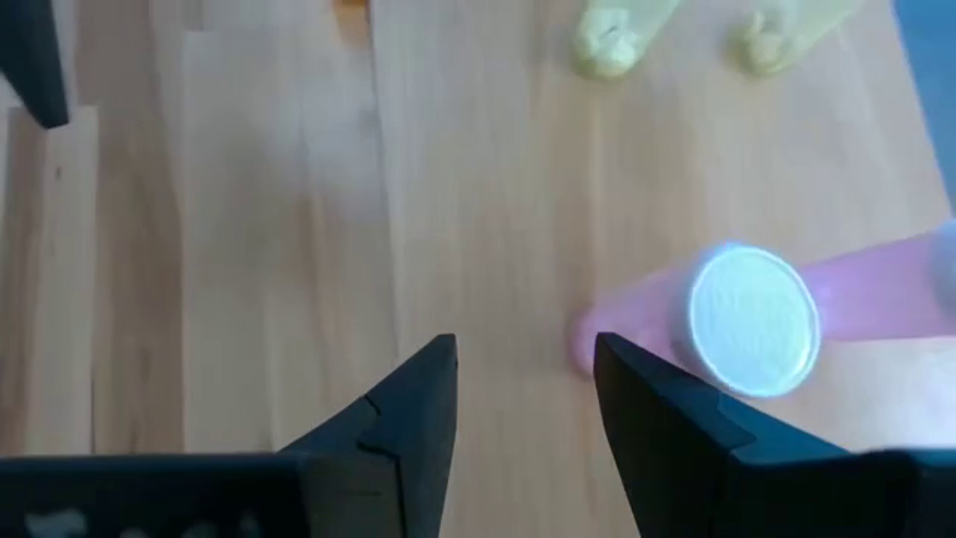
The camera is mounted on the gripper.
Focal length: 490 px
| tool tip to the pink bottle | 8.1 centimeters. |
